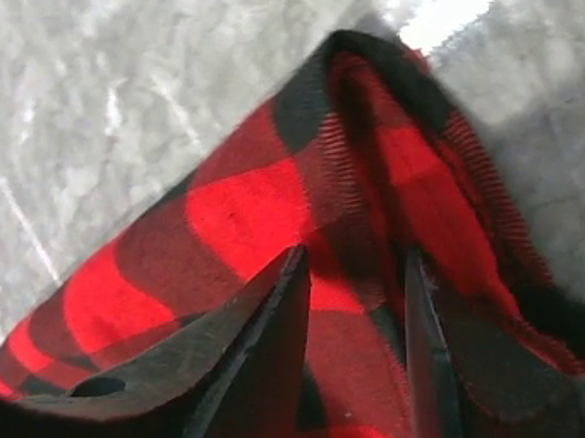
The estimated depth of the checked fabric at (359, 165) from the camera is 14 cm.
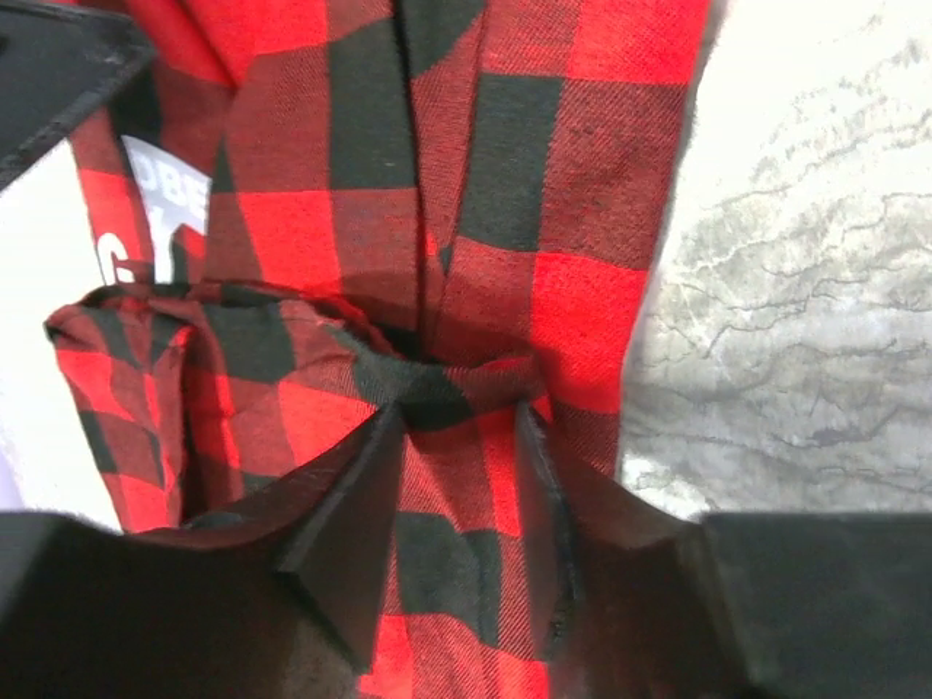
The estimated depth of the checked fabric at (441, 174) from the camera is 14 cm.
